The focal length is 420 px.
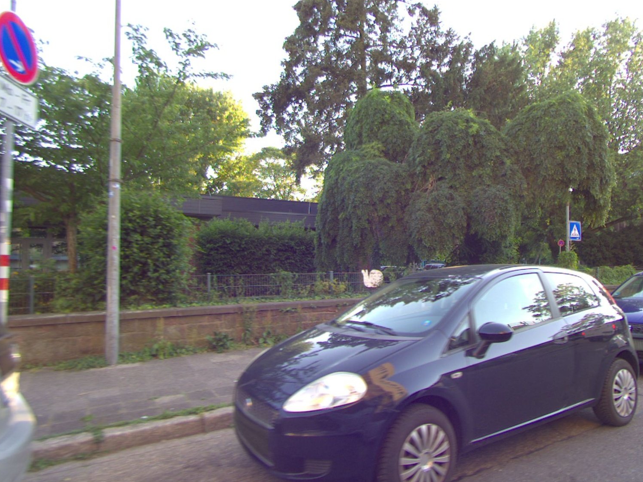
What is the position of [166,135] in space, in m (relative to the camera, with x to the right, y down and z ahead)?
(-3.55, -2.33, 9.99)

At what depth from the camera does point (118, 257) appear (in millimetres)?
6864

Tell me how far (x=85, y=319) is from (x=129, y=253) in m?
1.18

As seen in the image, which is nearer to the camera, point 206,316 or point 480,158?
point 206,316

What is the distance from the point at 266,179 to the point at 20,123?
1477 inches

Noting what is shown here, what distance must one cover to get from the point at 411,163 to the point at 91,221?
25.8 feet

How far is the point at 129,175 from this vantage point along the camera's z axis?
9.90m

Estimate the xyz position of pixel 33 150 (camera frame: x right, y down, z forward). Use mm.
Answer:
(-6117, -1854, 9407)

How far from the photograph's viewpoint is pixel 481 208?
9926 millimetres

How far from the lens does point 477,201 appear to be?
32.9ft

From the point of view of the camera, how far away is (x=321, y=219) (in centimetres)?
1212

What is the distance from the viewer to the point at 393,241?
11000 mm

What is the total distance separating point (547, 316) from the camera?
3440mm

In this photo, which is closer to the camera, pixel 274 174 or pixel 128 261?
pixel 128 261

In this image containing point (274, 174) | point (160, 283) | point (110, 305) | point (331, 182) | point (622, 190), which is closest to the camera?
point (110, 305)

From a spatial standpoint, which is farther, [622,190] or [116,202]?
[622,190]

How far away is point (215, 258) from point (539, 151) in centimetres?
1035

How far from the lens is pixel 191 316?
22.1 ft

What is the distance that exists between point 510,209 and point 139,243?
8191 millimetres

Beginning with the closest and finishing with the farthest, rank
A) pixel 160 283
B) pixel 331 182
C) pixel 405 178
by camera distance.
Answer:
pixel 160 283
pixel 405 178
pixel 331 182

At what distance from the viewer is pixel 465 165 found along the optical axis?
10658 millimetres

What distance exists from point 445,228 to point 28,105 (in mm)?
8343

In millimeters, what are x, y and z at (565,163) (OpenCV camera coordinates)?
(5957, -1830, 9981)
